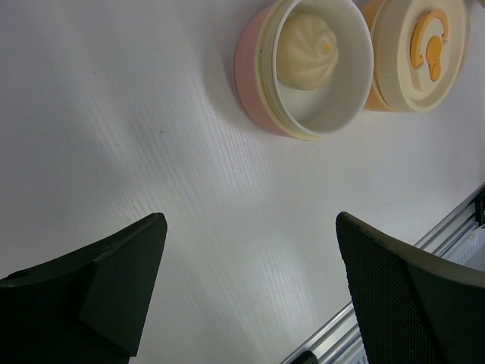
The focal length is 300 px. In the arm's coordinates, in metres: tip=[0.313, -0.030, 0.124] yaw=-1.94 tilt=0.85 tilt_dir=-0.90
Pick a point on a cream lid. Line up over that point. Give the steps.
Cream lid: at (421, 45)
Spot straight below the gripper: (183, 186)
Offset right in the picture ≈ 0.203 m
Offset up in the picture ≈ 0.119 m
Picture right, in the arm's axes = (cos(yaw), sin(yaw)) = (cos(-1.94), sin(-1.94)) = (-0.361, -0.933)
Picture up, in the arm's axes = (-sin(yaw), cos(yaw)) = (0.933, -0.361)
Move = offset right × picture right + offset up × picture up = 0.203 × (-0.361, -0.933) + 0.119 × (0.933, -0.361) = (0.038, -0.232) m
Target = tip + move = (0.313, -0.030) + (0.038, -0.232) = (0.351, -0.262) m
Length of the move = √(0.038² + (-0.232)²) = 0.235 m
Lined up already (within 0.02 m)? 0.235 ≥ 0.02, so no
